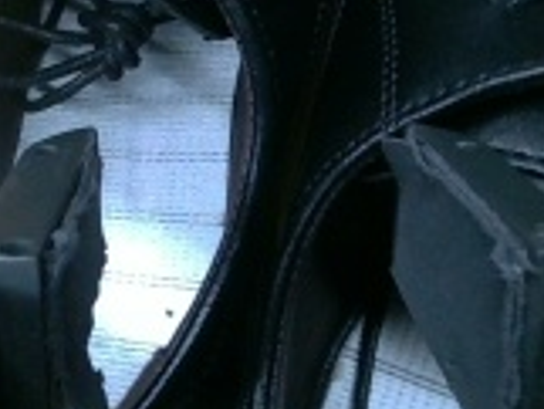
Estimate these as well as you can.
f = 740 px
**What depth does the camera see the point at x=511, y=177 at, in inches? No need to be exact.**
3

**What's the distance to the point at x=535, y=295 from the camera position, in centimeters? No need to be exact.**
7

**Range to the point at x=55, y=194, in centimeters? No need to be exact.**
8

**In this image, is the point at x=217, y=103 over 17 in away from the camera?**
Nope

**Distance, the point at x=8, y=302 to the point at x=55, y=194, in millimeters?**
15

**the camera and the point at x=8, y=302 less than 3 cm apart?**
Nope

